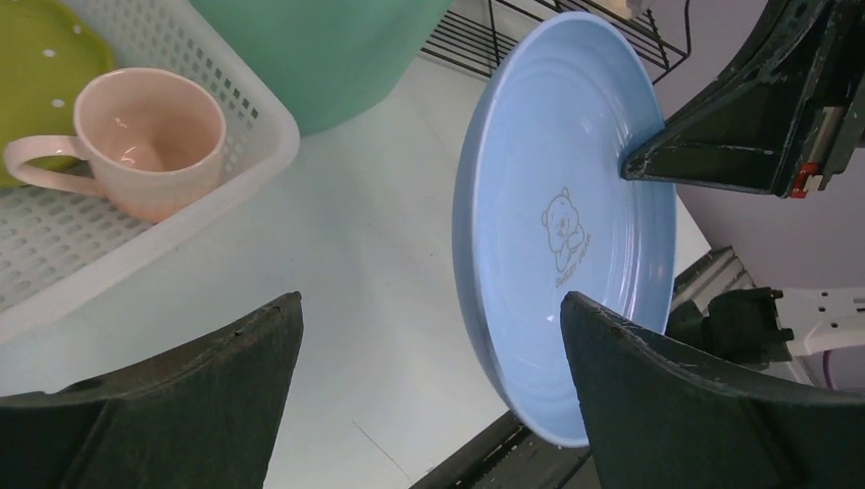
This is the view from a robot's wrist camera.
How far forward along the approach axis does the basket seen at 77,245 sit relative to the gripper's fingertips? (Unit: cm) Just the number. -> 13
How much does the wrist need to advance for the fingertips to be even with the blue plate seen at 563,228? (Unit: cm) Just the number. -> 7
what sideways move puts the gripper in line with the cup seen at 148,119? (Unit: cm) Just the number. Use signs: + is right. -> -22
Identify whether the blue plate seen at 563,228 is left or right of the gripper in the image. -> right
